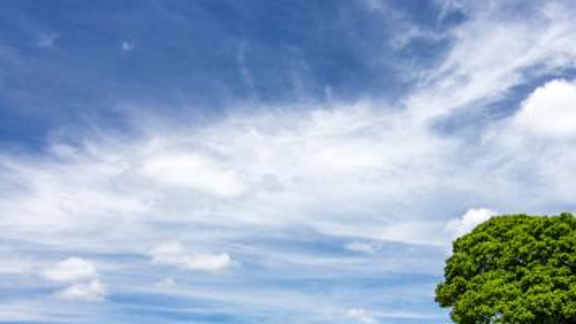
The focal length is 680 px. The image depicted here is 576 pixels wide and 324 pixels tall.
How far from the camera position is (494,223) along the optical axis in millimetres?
42918

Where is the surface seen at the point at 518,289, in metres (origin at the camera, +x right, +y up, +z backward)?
(12.97, -7.18, -36.75)

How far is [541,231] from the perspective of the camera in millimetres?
40329

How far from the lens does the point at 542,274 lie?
121 feet

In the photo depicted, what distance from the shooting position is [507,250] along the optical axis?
130 feet

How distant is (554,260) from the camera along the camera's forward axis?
37889 millimetres

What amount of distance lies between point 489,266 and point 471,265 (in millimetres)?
1126

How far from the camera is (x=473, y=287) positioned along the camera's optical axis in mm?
39907

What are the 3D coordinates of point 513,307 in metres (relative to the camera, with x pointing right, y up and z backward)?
(12.47, -8.03, -36.05)

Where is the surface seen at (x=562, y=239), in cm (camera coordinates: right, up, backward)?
(1630, -461, -3879)

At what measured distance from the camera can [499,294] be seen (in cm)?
3735

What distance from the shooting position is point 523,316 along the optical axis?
34.9m

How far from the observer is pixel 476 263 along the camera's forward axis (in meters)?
41.4
